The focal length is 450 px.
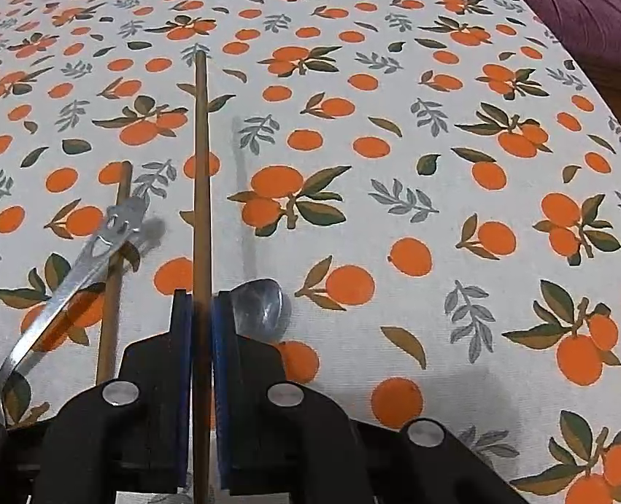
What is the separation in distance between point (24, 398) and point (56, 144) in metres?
0.176

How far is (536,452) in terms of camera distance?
0.511ft

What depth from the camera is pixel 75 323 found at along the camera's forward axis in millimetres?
184

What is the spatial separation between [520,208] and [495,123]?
7.3 cm

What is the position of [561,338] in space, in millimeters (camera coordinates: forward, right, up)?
(186, 120, -43)

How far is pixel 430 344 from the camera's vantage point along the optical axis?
0.609ft

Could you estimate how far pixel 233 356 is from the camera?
9.6cm

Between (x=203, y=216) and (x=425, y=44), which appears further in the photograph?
(x=425, y=44)

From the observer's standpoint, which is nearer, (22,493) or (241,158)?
(22,493)

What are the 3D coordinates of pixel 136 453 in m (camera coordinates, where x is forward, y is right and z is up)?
(0.068, -0.028, -0.036)

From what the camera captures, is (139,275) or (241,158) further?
(241,158)

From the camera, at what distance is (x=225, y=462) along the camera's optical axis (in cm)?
7.2

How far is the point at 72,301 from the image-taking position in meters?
0.190

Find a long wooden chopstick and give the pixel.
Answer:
(200, 169)

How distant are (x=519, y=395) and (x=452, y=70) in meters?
0.238

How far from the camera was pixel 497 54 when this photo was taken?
1.079 feet

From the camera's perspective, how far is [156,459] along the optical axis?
0.068 metres

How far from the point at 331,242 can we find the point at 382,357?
0.062 metres
